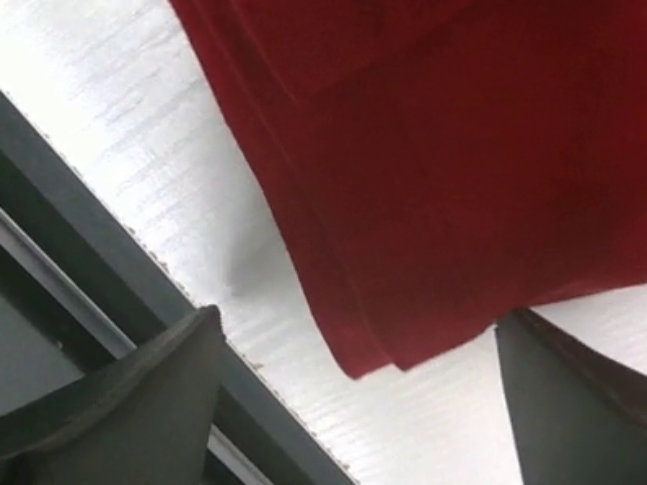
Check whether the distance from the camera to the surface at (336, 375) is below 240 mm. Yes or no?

Yes

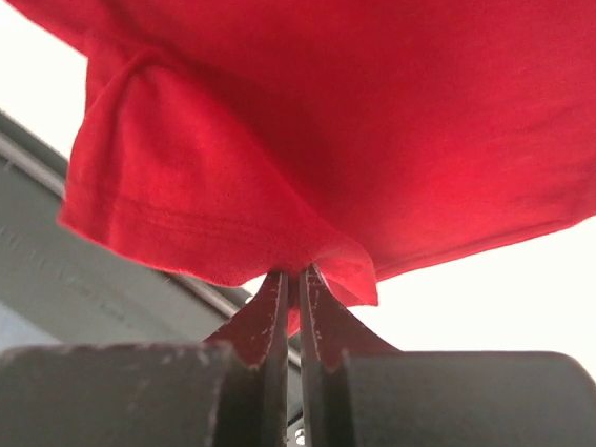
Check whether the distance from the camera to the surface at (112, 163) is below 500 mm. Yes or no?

Yes

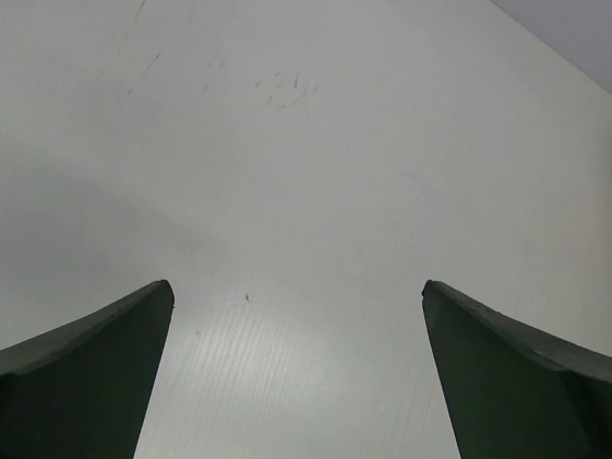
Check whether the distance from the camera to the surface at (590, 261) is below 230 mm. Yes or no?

No

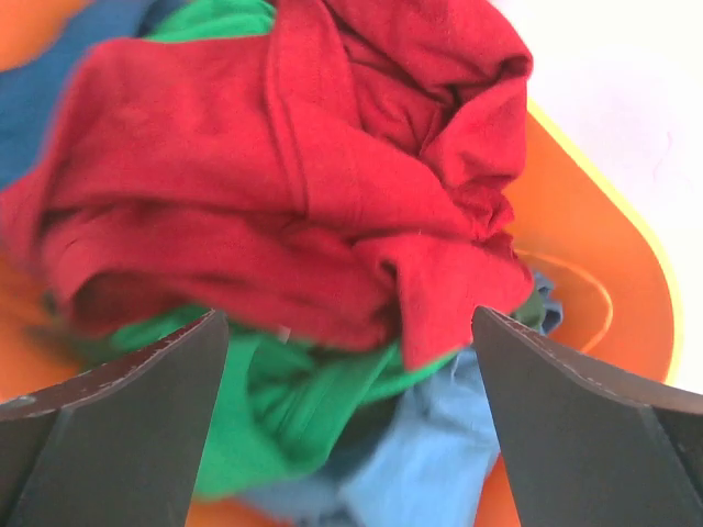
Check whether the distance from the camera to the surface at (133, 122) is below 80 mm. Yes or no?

No

